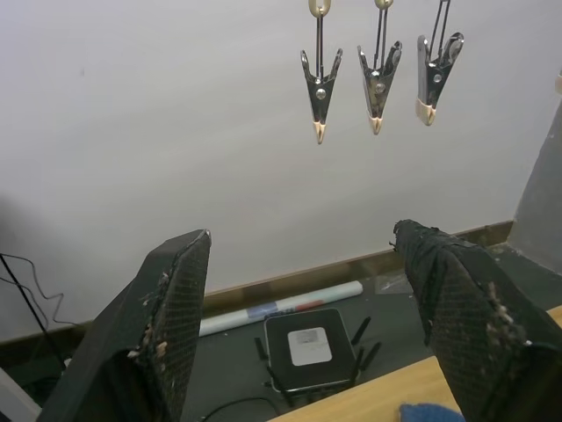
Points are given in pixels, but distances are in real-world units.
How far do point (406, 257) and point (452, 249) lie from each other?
2.2cm

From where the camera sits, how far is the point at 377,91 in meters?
0.221

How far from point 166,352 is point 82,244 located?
0.933 m

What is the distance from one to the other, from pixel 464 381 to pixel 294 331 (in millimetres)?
959

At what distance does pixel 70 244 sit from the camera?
2.819 feet

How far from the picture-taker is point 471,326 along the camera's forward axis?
6.6cm

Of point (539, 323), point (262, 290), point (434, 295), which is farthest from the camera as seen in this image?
point (262, 290)

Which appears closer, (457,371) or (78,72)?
(457,371)

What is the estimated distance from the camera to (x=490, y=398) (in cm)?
6.2

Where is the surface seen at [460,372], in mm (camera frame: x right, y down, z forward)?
(37, 34, 71)

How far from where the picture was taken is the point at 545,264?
1069mm

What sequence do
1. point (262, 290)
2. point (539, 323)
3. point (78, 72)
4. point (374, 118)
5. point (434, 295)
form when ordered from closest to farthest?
1. point (539, 323)
2. point (434, 295)
3. point (374, 118)
4. point (78, 72)
5. point (262, 290)

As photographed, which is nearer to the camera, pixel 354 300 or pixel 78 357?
pixel 78 357

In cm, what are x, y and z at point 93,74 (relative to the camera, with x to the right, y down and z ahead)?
(-37.1, -26.6, 68.9)

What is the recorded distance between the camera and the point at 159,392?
2.39 inches

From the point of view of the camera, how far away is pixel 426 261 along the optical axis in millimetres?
83

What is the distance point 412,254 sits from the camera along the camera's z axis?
0.092m

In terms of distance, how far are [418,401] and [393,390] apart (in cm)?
1.8

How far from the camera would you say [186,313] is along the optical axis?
7.6cm

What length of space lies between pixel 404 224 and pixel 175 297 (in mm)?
69

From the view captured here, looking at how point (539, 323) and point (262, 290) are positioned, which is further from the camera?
point (262, 290)

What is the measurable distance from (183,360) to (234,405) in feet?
2.934

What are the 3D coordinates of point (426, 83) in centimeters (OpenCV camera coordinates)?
(8.6, -7.3, 20.4)
